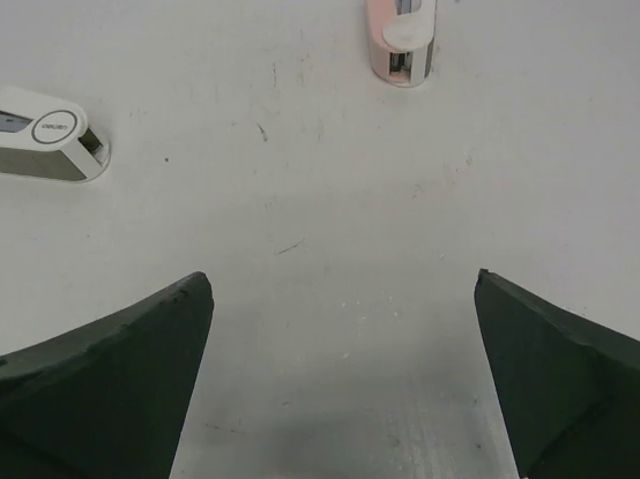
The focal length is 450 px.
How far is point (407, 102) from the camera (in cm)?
23.8
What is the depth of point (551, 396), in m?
0.096
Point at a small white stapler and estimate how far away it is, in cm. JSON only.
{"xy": [35, 134], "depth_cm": 20.6}
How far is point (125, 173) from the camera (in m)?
0.225
